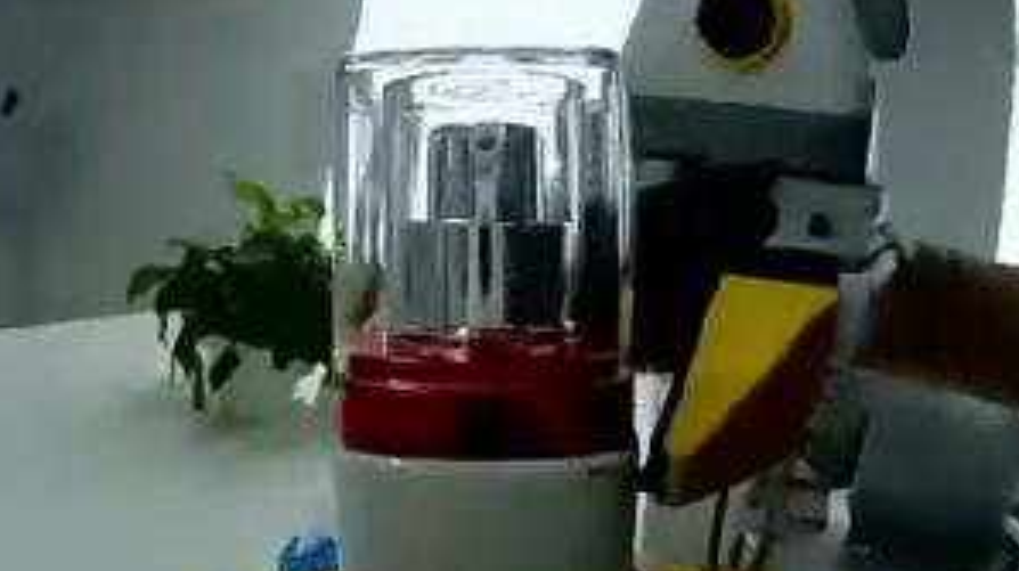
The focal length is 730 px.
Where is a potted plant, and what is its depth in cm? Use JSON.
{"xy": [244, 306], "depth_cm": 96.6}
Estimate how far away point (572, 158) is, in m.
0.081
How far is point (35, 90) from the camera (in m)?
3.048
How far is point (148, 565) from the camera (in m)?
0.576
